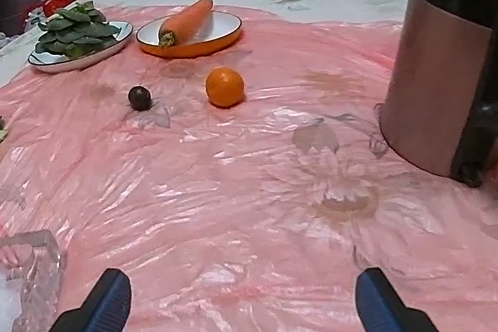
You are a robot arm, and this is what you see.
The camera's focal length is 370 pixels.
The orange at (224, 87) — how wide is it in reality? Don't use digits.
Forty-four millimetres.
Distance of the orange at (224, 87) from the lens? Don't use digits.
Three hundred ninety-seven millimetres.
